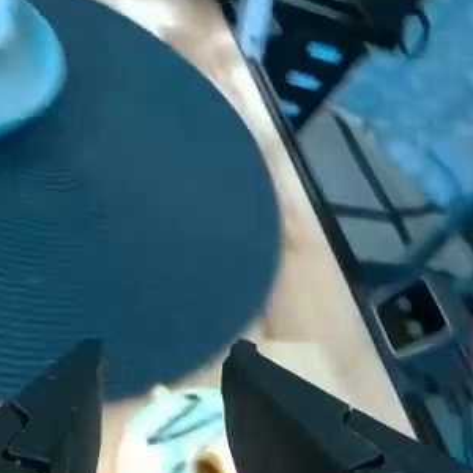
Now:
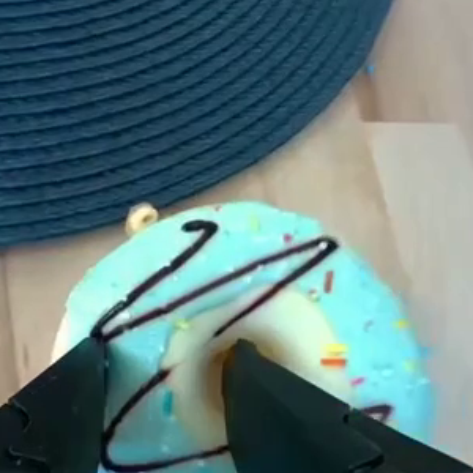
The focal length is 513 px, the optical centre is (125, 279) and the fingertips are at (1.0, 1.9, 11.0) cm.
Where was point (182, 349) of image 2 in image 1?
[188, 454]
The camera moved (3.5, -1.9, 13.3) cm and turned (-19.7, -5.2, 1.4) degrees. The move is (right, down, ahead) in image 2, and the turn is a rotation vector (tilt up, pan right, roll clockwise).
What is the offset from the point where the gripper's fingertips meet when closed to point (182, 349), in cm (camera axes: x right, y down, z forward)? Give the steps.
Same point in image 1: (188, 454)
Lens distortion: small
Without the rotation = (188, 454) rotated by (19.7, 5.2, -1.4) degrees = (234, 270)
Disparity in y = 270 − 349 = -79 px
Pixels from centre = 270 − 279 = -9 px
Depth = (focal length × move down − pixels from centre × move ahead) ÷ disparity = (513 × (-1.9) − (-9) × 13.3) ÷ (-79) = (-974.7 − (-119.7)) ÷ (-79) = -855 ÷ (-79) = 10.8 cm
Right of the camera = (x − centre x) × depth ÷ focal length = (182 − 125) × 10.8 ÷ 513 = 1.2 cm
Down from the camera = (y − centre y) × depth ÷ focal length = (349 − 279) × 10.8 ÷ 513 = 1.5 cm
From the fingertips = (right, down, depth) − fingertips = (1.2, 1.5, 10.8) − (1.0, 1.9, 11.0) = (0.2, -0.4, -0.2) cm
Between the fingers? yes
